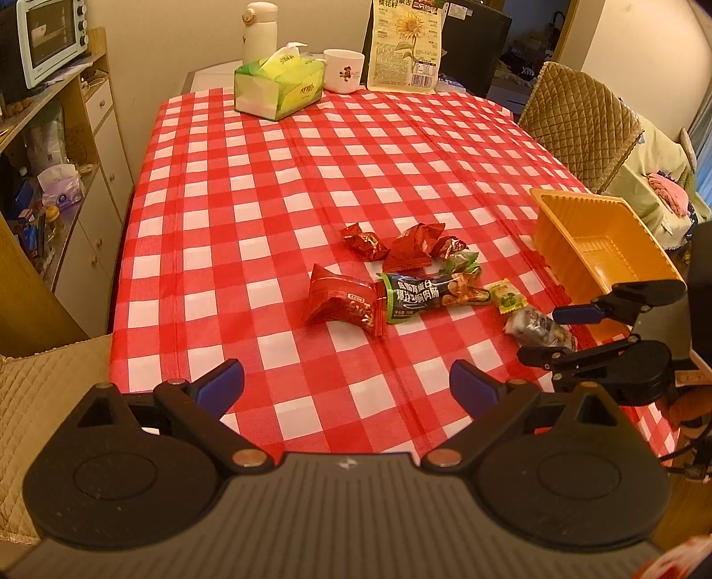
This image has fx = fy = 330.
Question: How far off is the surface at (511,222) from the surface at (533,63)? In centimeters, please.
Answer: roughly 430.6 centimeters

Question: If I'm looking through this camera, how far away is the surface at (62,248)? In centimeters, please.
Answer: roughly 62.9 centimeters

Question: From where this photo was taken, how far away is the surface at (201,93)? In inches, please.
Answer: roughly 21.1 inches

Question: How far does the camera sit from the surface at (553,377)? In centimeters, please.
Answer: roughly 19.9 centimeters

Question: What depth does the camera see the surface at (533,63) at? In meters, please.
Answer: roughly 3.021 meters

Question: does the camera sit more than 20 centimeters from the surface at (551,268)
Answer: yep

